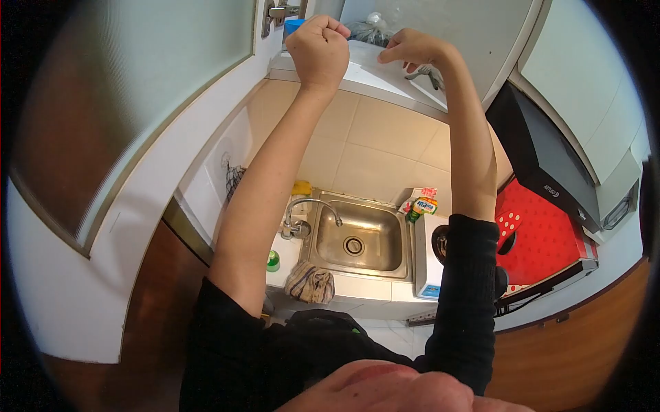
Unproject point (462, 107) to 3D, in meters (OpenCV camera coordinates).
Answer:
(0.173, -0.134, 0.217)

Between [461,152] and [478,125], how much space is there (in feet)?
0.158

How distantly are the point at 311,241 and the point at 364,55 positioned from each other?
0.715 meters

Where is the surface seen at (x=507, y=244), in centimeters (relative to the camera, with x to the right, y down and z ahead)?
(81.8, 16.8, 72.2)

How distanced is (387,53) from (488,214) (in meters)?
0.281

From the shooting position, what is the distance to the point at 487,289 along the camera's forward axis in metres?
0.194

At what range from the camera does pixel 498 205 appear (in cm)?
82.0

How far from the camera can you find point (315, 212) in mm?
930

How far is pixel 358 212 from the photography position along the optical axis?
1.073 m

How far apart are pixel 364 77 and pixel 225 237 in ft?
0.994

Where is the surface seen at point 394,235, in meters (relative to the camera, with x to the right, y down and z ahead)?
(0.310, 0.135, 1.007)

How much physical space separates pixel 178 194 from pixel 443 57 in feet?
1.213

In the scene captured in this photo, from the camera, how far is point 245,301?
210 mm

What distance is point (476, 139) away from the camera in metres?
0.221

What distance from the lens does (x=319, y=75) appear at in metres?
0.212

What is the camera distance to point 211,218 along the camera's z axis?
27.9cm

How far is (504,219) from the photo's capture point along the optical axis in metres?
0.775
